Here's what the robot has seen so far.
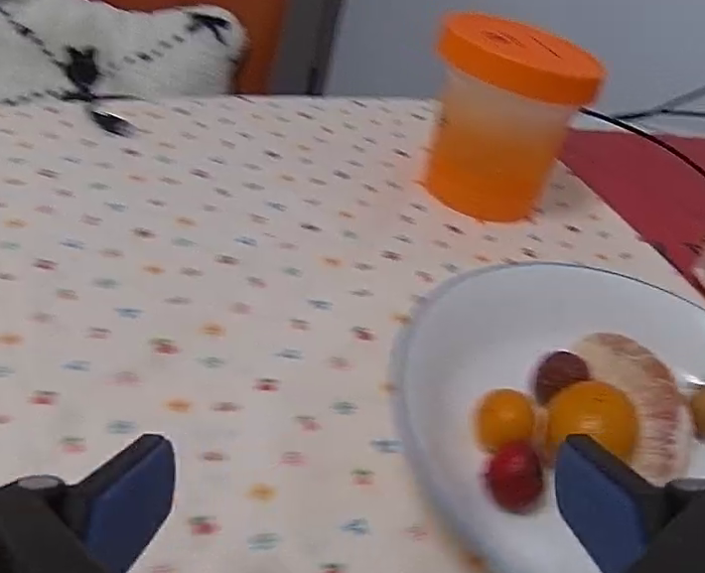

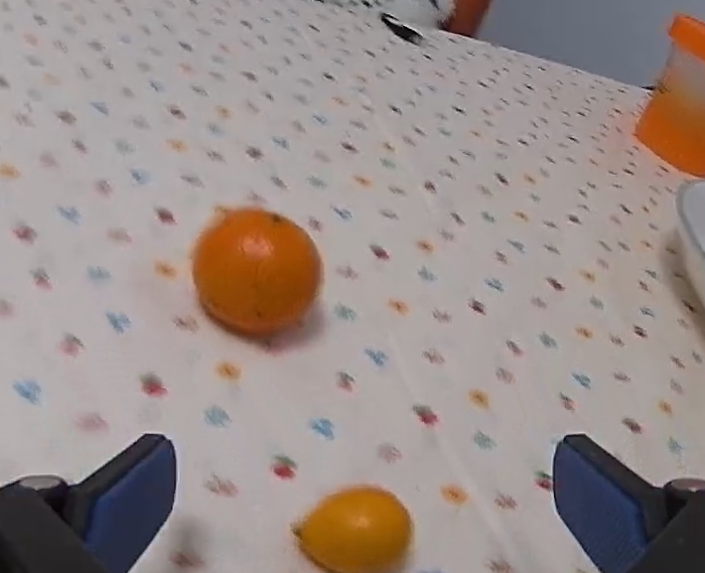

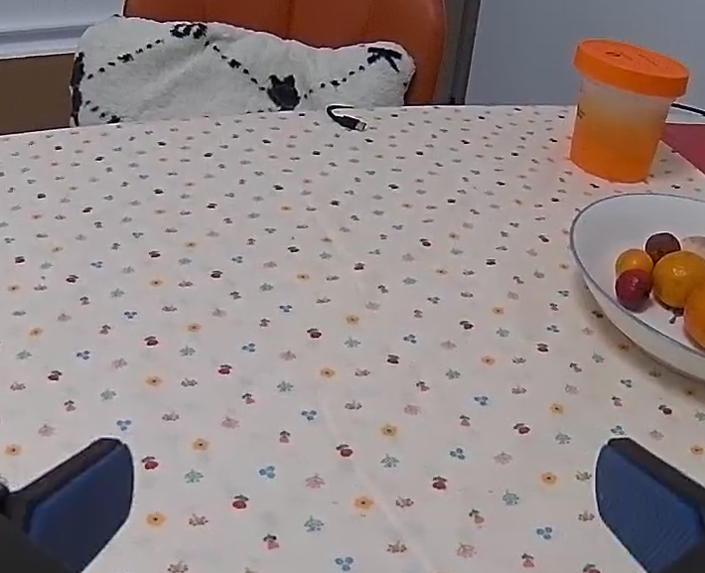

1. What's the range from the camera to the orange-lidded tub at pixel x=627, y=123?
about 584 mm
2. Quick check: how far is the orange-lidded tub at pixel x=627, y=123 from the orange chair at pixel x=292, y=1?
about 645 mm
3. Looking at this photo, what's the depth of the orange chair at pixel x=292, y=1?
about 1059 mm
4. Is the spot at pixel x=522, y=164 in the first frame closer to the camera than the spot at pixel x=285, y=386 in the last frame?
no
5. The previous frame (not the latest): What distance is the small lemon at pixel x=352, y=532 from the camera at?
about 177 mm
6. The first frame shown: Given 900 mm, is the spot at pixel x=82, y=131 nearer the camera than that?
yes
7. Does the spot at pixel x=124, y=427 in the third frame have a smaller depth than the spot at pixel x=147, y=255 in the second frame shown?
no
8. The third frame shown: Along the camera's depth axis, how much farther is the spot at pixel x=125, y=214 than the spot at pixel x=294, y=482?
about 175 mm
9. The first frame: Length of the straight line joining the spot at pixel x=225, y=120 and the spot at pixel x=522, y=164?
about 198 mm
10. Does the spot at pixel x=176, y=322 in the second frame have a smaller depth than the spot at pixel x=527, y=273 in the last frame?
yes
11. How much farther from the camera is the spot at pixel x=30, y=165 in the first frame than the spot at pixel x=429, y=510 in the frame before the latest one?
178 mm
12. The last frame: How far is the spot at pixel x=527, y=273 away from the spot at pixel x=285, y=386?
about 190 mm
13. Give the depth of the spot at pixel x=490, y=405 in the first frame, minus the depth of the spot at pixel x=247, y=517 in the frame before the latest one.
83 mm
